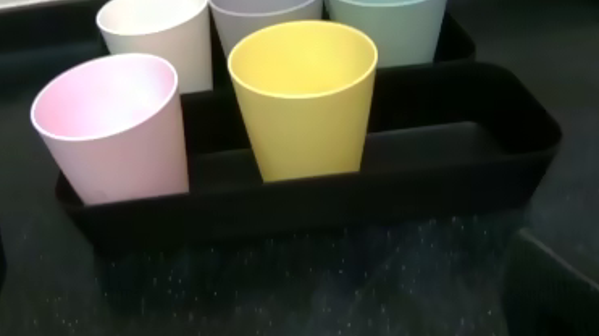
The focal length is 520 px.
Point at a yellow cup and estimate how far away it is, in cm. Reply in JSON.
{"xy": [302, 63], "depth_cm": 32.4}
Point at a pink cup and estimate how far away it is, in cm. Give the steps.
Pixel: (104, 109)
Endpoints: (99, 58), (117, 200)
Apparent size = √((117 - 99)² + (200 - 58)²) = 143 px
Physical size ≈ 8.3 cm
Distance from the camera = focal length · physical size / apparent size = 520 · 8.3 / 143 = 30.2 cm
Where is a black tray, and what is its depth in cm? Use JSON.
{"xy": [464, 131], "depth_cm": 34.8}
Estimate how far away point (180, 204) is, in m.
0.280
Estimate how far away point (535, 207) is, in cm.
29.5
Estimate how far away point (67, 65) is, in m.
0.528
